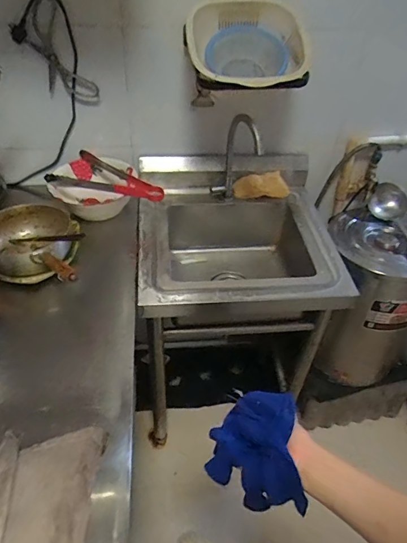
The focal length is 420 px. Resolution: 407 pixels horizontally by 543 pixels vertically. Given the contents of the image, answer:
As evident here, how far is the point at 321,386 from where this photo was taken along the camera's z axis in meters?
1.373

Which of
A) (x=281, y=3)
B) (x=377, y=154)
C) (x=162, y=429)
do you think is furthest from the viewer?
(x=162, y=429)

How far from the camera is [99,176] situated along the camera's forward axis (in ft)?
3.798

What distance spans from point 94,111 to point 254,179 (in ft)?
1.511

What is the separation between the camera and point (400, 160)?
1.270 metres

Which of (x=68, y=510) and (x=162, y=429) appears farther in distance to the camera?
(x=162, y=429)

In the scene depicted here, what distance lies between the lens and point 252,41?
912 millimetres

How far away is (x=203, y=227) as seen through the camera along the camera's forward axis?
48.44 inches

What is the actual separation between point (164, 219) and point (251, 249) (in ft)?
1.036

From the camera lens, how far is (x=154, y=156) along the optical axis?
1175 millimetres

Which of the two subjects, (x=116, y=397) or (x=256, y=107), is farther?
(x=256, y=107)

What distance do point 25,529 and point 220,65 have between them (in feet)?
3.038

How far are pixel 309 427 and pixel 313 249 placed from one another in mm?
729

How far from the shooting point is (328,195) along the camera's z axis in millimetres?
1333

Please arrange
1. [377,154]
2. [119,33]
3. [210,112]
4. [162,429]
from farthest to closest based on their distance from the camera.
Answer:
[162,429] > [377,154] > [210,112] > [119,33]

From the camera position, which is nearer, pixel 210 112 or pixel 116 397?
pixel 116 397

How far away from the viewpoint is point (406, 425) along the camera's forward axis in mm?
1476

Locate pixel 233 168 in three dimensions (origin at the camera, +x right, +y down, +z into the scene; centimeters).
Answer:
(8.8, -29.8, 121.5)

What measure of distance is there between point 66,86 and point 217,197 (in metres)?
0.466

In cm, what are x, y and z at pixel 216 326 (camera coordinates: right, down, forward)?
(3.2, 14.0, 106.1)

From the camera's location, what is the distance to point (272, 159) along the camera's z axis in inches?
47.52

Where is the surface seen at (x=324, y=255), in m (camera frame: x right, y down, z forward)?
(0.295, -0.039, 1.017)

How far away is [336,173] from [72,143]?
2.547 feet
